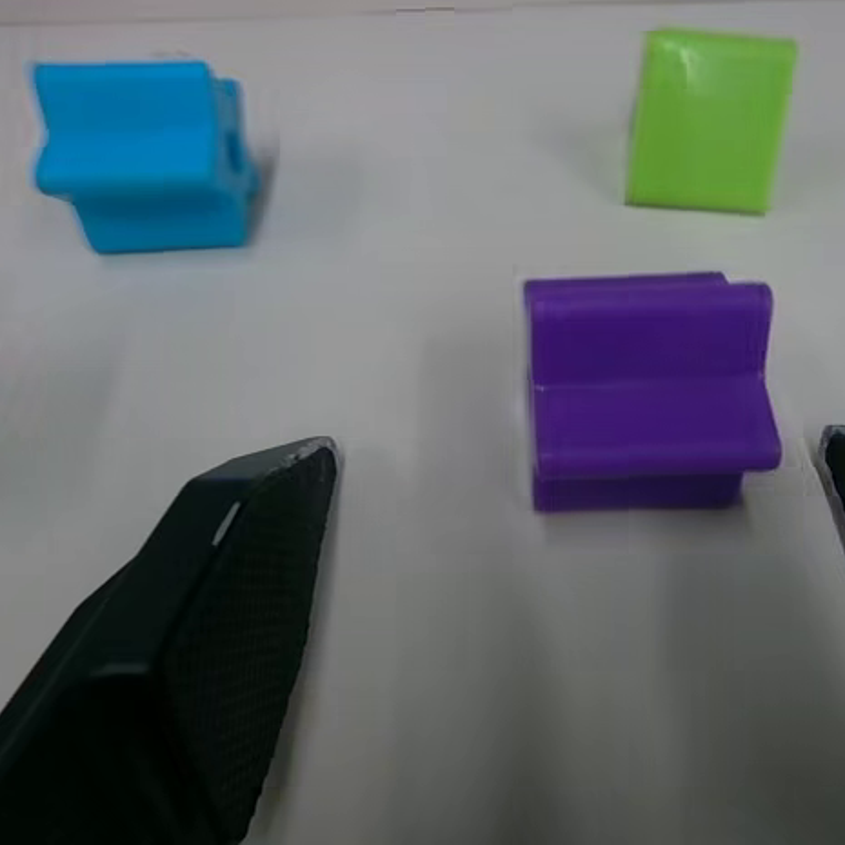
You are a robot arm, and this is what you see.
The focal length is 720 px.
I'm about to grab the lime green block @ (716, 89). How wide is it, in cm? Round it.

roughly 3 centimeters

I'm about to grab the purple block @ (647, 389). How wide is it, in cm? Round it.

roughly 3 centimeters

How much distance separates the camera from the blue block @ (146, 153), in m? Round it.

roughly 0.12 meters

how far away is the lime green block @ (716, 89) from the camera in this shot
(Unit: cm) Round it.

roughly 12 centimeters

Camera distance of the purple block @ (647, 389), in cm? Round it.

roughly 9 centimeters

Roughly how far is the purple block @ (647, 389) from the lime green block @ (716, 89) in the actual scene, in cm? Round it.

roughly 6 centimeters

